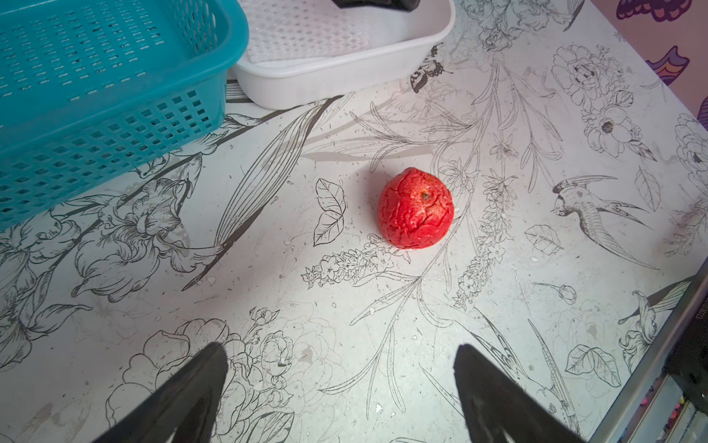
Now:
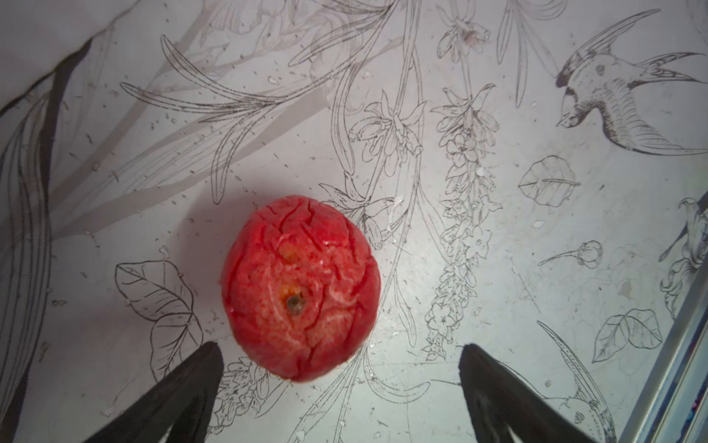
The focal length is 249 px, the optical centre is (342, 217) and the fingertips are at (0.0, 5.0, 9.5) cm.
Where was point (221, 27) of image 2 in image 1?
[395, 107]
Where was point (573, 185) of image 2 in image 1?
[559, 247]
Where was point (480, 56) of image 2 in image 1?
[511, 161]
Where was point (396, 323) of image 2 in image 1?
[441, 274]
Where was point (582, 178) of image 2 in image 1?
[565, 246]
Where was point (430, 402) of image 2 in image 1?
[451, 334]
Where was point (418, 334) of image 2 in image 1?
[452, 287]
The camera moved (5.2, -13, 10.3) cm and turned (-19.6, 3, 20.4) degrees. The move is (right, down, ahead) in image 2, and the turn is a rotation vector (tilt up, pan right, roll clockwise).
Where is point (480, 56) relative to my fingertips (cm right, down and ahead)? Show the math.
In image 1: (511, 161)
Lens distortion: small
Corrected for the turn = (511, 161) rotated by (19.6, -3, -20.4) degrees = (473, -2)
Disparity in y = -2 - 56 = -58 px
Pixels from centre = -2 - 217 = -219 px
Depth = (focal length · move down - pixels from centre · move ahead) / disparity = (249 · (-13) - (-219) · 10.3) / (-58) = (-3237 - (-2255.7)) / (-58) = -981.3 / (-58) = 16.9 cm
Right of the camera ≈ 9.5 cm
Down from the camera ≈ -10.3 cm
From the fingertips = (right, down, depth) - fingertips = (9.5, -10.3, 16.9) - (0.0, 5.0, 9.5) = (9.5, -15.3, 7.4) cm
Between the fingers? no
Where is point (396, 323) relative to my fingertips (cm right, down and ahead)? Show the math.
In image 1: (441, 274)
Lens distortion: small
Corrected for the turn = (441, 274) rotated by (19.6, -3, -20.4) degrees = (425, 154)
Disparity in y = 154 - 323 = -169 px
Pixels from centre = 154 - 217 = -63 px
Depth = (focal length · move down - pixels from centre · move ahead) / disparity = (249 · (-13) - (-63) · 10.3) / (-169) = (-3237 - (-648.9)) / (-169) = -2588.1 / (-169) = 15.3 cm
Right of the camera ≈ 3.3 cm
Down from the camera ≈ 6.1 cm
From the fingertips = (right, down, depth) - fingertips = (3.3, 6.1, 15.3) - (0.0, 5.0, 9.5) = (3.3, 1.1, 5.8) cm
Between the fingers? no
